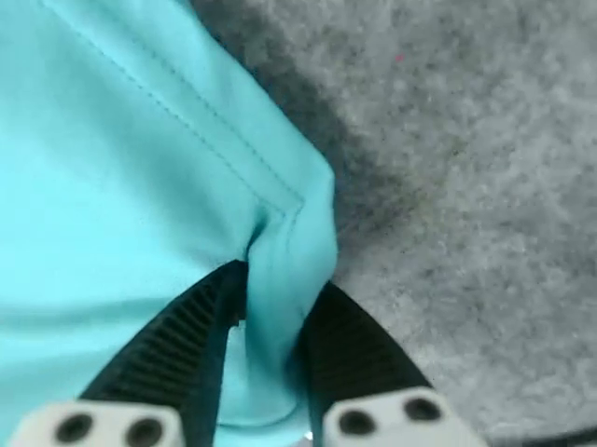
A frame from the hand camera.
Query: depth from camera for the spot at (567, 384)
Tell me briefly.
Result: Looks like 14.1cm.
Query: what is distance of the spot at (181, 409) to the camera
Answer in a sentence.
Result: It's about 7.9cm away.
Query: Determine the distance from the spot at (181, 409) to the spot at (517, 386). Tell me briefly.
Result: ~11.9cm
